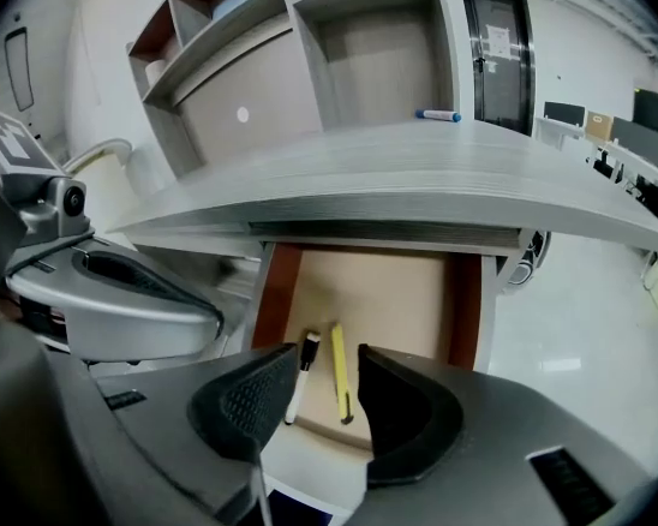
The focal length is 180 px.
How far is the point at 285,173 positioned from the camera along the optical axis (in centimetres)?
10.1

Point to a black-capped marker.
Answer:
(301, 374)

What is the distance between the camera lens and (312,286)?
0.201m

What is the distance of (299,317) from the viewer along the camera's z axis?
0.197 meters

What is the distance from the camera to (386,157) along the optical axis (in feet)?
0.279

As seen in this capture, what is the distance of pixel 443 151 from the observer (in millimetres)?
81

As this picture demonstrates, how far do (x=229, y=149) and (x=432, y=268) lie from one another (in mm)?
711

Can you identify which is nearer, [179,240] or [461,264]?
[461,264]

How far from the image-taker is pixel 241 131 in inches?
18.49

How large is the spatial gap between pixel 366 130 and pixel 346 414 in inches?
12.99

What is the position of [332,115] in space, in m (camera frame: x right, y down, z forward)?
(0.007, -0.326, 0.331)

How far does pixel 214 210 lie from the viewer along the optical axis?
0.290ft

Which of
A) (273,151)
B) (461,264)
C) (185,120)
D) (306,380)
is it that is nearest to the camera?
(461,264)

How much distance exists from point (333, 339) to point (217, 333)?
0.117 meters

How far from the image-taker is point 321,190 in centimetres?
6.7

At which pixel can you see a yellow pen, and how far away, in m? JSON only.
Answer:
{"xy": [339, 388], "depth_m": 0.161}

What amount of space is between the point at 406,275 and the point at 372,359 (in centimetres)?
11.2

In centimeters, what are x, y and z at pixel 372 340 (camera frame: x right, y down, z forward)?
(4.3, 7.6, 16.8)

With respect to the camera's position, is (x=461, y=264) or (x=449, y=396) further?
(x=461, y=264)

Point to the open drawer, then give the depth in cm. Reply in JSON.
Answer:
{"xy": [390, 278], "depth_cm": 17.7}
